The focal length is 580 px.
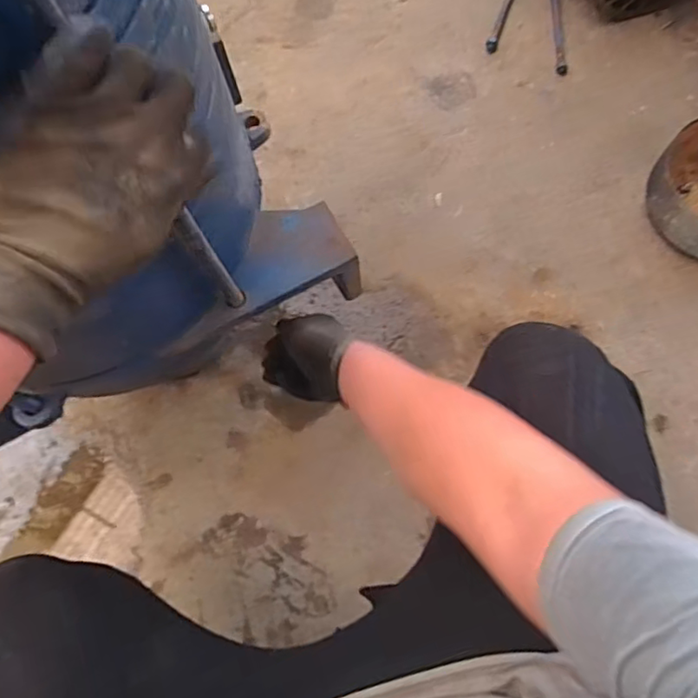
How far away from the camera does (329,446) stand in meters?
0.95

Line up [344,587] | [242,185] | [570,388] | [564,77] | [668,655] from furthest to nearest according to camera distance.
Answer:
1. [564,77]
2. [344,587]
3. [242,185]
4. [570,388]
5. [668,655]

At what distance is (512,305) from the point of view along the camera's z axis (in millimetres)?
997

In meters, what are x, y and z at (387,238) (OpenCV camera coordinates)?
(0.074, -0.209, 1.057)

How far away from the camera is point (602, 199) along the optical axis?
1.06 meters

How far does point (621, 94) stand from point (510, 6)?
315mm

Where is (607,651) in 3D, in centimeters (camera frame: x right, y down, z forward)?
(13.4, 15.4, 30.2)

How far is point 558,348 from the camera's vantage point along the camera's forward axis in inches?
21.80

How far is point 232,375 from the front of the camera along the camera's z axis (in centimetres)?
100.2

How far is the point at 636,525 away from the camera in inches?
13.20

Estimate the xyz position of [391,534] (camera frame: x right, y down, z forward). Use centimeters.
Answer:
(7.0, 28.5, 92.6)

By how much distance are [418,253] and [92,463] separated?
65.5 centimetres

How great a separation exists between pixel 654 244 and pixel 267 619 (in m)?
0.91

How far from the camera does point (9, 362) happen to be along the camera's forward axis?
297 mm

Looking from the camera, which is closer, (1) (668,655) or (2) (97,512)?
(1) (668,655)

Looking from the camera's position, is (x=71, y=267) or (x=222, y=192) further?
(x=222, y=192)

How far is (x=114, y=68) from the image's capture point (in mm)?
287

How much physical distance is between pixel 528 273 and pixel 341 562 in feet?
1.88

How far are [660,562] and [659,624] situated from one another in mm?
32

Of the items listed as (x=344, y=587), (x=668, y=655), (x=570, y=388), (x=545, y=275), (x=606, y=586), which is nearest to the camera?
(x=668, y=655)

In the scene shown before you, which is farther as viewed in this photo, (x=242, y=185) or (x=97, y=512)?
(x=97, y=512)

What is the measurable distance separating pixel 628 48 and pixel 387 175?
593mm

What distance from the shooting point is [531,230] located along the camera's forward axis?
41.85 inches
